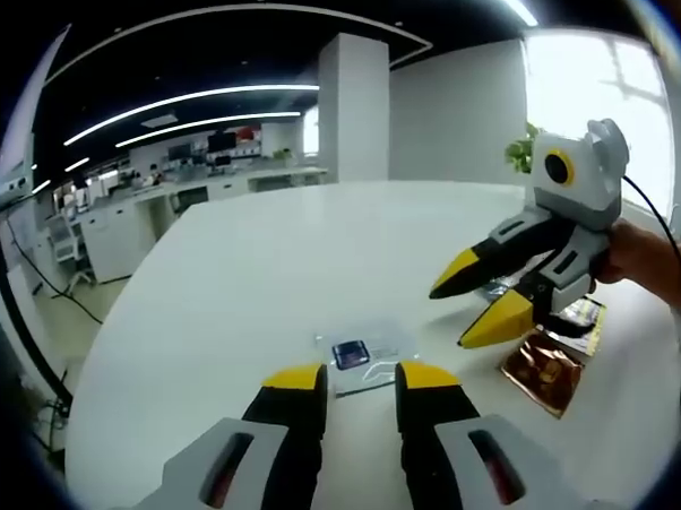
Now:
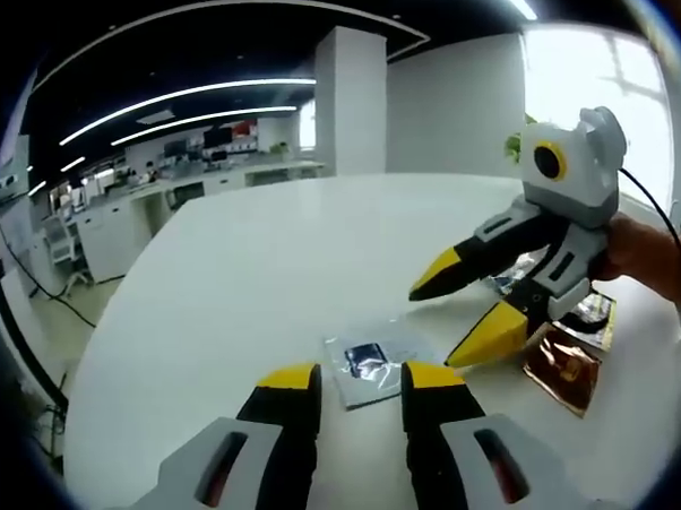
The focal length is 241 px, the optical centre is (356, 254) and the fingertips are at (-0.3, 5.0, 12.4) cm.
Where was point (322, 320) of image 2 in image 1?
[322, 322]
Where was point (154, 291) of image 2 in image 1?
[160, 290]
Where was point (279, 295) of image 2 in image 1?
[278, 296]
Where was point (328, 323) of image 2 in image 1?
[327, 325]
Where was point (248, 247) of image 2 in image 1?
[250, 250]
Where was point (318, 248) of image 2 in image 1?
[317, 252]
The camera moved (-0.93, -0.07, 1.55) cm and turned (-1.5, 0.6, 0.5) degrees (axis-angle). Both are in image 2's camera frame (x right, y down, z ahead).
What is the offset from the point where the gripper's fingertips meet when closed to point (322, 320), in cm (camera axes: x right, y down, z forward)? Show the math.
Match in image 1: (322, 322)
Lens distortion: small
Without the rotation = (322, 322) rotated by (1.5, -0.6, -0.5) degrees = (320, 316)
Parallax in y = 316 − 320 = -4 px, too small to triangulate
Estimated depth ≈ 16.2 cm
Right of the camera ≈ -2.3 cm
Down from the camera ≈ 4.6 cm
Offset = (right, down, depth) − fingertips = (-2.3, 4.6, 16.2) − (-0.3, 5.0, 12.4) = (-2.0, -0.4, 3.8) cm
Between the fingers? no
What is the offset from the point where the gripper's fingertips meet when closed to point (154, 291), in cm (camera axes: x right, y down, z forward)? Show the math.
Match in image 1: (160, 290)
Lens distortion: too large to triangulate
Estimated depth ≈ 17.5 cm
Right of the camera ≈ -20.2 cm
Down from the camera ≈ 3.7 cm
Offset = (right, down, depth) − fingertips = (-20.2, 3.7, 17.5) − (-0.3, 5.0, 12.4) = (-19.9, -1.3, 5.1) cm
Between the fingers? no
